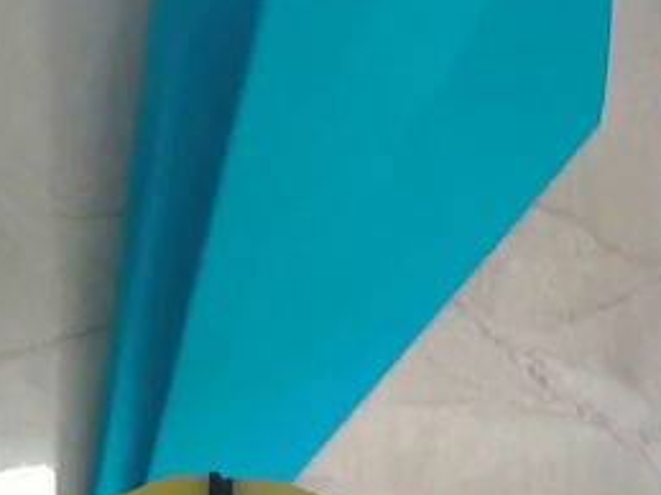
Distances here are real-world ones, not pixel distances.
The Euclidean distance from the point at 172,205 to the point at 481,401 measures 8 centimetres.
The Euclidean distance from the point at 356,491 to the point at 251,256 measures 5 centimetres.
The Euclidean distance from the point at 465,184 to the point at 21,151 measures 8 centimetres.
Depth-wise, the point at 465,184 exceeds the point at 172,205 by 4 centimetres.
